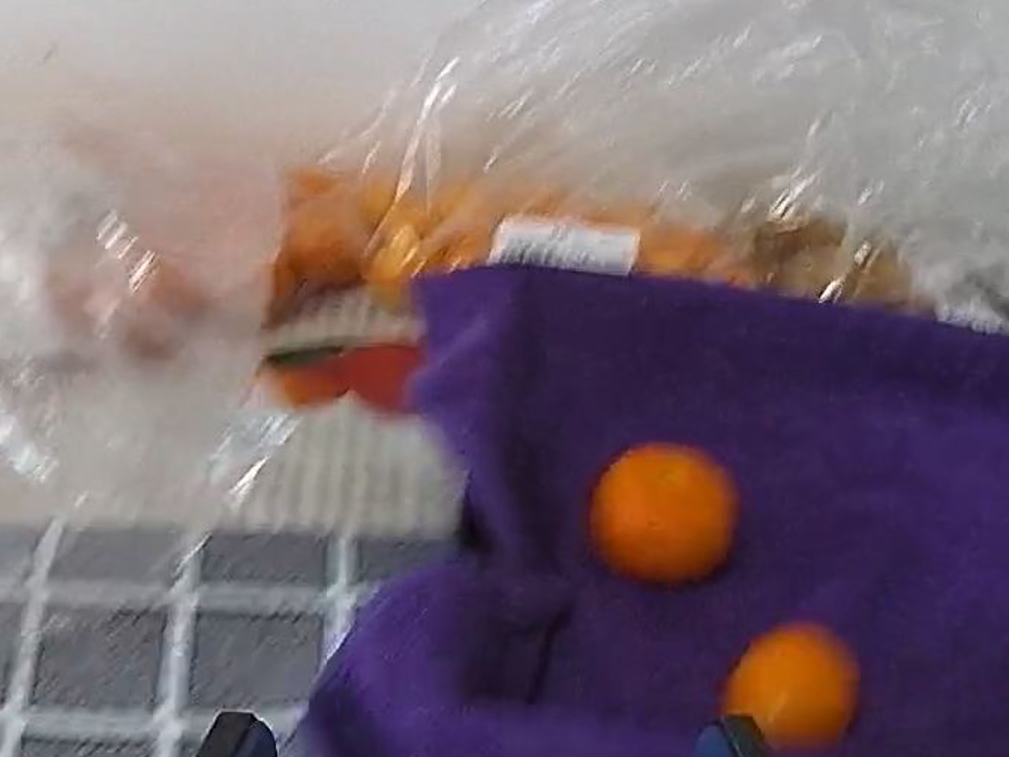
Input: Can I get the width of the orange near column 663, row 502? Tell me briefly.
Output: Maybe 1.5 inches.
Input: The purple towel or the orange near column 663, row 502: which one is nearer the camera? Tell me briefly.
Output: Should be the orange.
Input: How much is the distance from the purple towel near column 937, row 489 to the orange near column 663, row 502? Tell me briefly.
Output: Estimated: 4.8 inches.
